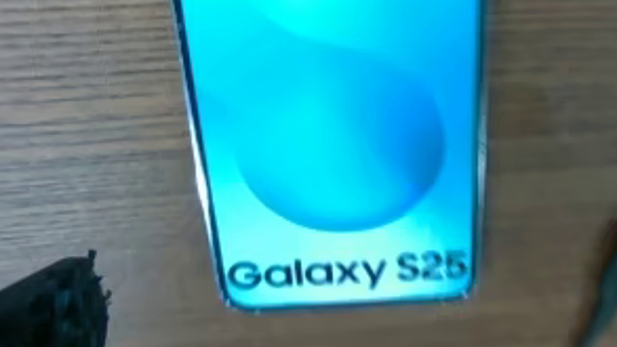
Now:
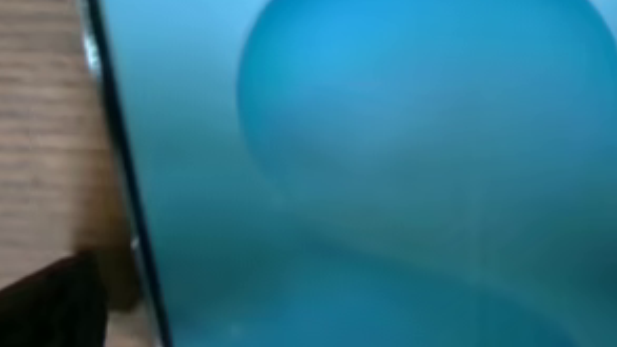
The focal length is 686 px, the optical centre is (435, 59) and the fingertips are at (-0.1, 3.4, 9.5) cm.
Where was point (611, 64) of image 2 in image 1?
out of view
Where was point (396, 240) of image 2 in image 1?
[326, 37]
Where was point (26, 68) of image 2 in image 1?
out of view
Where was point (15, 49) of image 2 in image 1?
out of view
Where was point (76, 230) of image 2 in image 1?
[140, 59]
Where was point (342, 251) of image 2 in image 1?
[297, 47]
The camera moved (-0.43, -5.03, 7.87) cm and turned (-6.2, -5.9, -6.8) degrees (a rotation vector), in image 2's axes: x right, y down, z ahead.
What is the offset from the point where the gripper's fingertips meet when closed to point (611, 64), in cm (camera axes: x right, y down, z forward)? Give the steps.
Same point in image 1: out of view, so can't triangulate
Depth ≈ 7.7 cm
Right of the camera = (x - centre x) × depth / focal length = (611 - 435) × 7.7 / 686 = 2.0 cm
Down from the camera = (y - centre y) × depth / focal length = (64 - 59) × 7.7 / 686 = 0.1 cm
Offset = (right, down, depth) - fingertips = (2.0, 0.1, 7.7) - (-0.1, 3.4, 9.5) = (2.1, -3.3, -1.8) cm
Is that point where the fingertips would close? no
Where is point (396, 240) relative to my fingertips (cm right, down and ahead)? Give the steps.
Same point in image 1: (326, 37)
Lens distortion: small
With the camera's turn undone = (326, 37) rotated by (6.2, 5.9, 6.8) degrees = (404, -46)
Parallax in y = -46 - 240 = -286 px
Pixels from centre = -46 - 59 = -105 px
Depth = (focal length × move down - pixels from centre × move ahead) / parallax = (686 × (-5.03) - (-105) × 7.87) / (-286) = (-3450.58 - (-826.35)) / (-286) = -2624.23 / (-286) = 9.2 cm
Right of the camera = (x - centre x) × depth / focal length = (396 - 435) × 9.2 / 686 = -0.5 cm
Down from the camera = (y - centre y) × depth / focal length = (240 - 59) × 9.2 / 686 = 2.4 cm
Offset = (right, down, depth) - fingertips = (-0.5, 2.4, 9.2) - (-0.1, 3.4, 9.5) = (-0.4, -1.0, -0.3) cm
Is that point where the fingertips would close? yes
